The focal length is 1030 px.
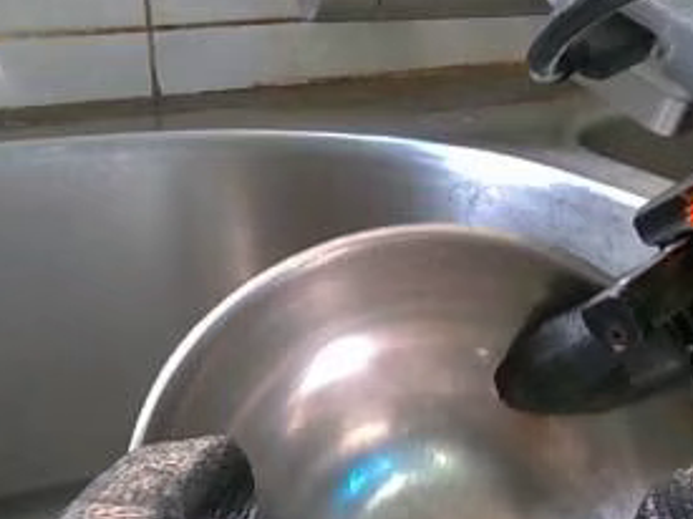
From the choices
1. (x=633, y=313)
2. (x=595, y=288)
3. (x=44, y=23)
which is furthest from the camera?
(x=44, y=23)

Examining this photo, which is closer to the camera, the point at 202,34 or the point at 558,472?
the point at 558,472

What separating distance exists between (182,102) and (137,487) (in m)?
0.440

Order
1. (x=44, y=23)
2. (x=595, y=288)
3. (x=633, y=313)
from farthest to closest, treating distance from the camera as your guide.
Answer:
1. (x=44, y=23)
2. (x=595, y=288)
3. (x=633, y=313)

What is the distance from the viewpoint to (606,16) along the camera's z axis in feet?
0.703

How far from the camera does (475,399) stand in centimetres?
28.7

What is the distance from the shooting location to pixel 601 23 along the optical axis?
0.716ft

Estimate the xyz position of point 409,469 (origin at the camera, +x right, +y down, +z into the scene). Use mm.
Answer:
(18, 59, 284)

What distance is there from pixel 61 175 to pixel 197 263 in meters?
0.068

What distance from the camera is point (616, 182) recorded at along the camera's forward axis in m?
0.377

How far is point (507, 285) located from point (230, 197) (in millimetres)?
205

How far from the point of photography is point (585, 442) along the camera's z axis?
276mm

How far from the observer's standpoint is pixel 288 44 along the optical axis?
53.7 centimetres

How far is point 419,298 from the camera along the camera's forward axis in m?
0.289

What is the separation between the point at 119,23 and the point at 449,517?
31.8 cm

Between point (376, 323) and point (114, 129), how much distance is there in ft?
0.715

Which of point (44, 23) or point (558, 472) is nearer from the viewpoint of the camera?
point (558, 472)

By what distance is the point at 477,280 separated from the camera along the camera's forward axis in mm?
284

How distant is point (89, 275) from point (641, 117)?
0.281 metres

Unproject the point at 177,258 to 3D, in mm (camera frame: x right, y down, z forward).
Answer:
(-75, 0, 461)

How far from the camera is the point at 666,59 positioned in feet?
0.724

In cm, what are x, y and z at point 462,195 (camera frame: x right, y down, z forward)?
(4.9, -2.6, 43.0)

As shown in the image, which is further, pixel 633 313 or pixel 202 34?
pixel 202 34
